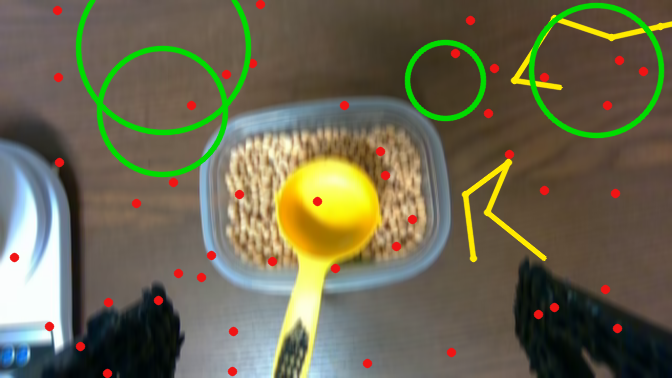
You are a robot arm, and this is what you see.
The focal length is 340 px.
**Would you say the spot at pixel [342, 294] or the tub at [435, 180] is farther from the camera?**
the spot at pixel [342, 294]

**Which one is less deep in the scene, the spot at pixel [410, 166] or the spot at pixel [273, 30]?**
the spot at pixel [410, 166]

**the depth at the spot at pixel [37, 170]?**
28.9 cm

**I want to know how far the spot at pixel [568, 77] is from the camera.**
28.9 cm

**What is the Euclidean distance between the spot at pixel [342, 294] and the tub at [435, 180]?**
12.9 cm

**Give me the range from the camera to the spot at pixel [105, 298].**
29.9 cm

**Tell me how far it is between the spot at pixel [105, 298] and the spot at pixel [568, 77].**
44.7 cm

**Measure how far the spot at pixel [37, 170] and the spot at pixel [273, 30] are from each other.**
23.8 cm

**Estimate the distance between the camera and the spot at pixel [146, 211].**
30.3 cm

